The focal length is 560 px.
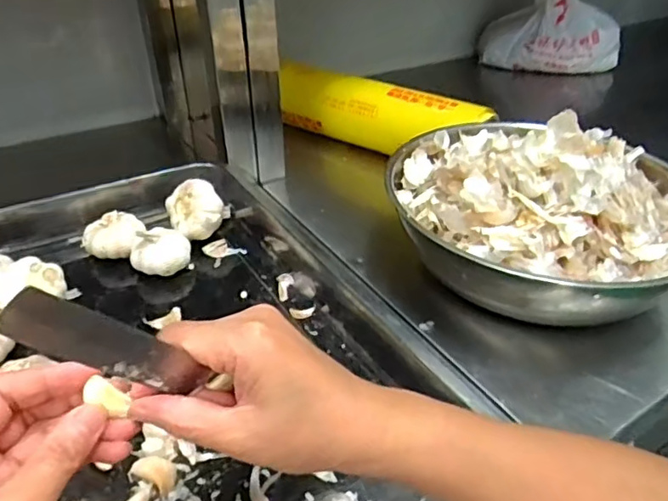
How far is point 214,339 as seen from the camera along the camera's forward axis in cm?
27.1

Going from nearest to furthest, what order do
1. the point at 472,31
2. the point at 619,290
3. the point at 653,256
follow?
the point at 619,290
the point at 653,256
the point at 472,31

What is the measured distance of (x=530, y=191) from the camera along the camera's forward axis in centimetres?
49.6

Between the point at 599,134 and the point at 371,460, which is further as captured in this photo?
the point at 599,134

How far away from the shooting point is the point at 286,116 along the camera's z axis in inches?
33.85

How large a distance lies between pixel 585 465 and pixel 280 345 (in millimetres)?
160

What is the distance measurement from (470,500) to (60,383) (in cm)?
20.6

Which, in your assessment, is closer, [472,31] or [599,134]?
[599,134]

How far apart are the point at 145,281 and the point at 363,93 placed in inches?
16.07

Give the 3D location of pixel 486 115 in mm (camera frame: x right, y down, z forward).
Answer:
(202, -178, 723)

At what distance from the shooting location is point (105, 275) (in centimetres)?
60.9

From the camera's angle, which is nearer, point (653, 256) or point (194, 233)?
point (653, 256)

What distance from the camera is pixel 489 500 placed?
0.277 meters

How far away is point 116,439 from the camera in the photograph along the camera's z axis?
0.920 feet

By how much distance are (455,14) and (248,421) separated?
1.260 metres

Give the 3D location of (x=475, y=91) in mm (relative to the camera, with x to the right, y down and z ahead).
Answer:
(363, -408, 1400)

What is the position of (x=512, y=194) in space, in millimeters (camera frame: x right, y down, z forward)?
(160, -51, 493)

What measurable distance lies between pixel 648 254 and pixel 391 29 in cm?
106.3

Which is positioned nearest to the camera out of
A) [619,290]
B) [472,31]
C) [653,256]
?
[619,290]

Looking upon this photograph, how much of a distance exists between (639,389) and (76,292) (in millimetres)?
521

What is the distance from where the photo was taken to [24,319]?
0.723ft

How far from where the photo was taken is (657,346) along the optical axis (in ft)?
1.812

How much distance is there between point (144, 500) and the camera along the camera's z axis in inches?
14.97
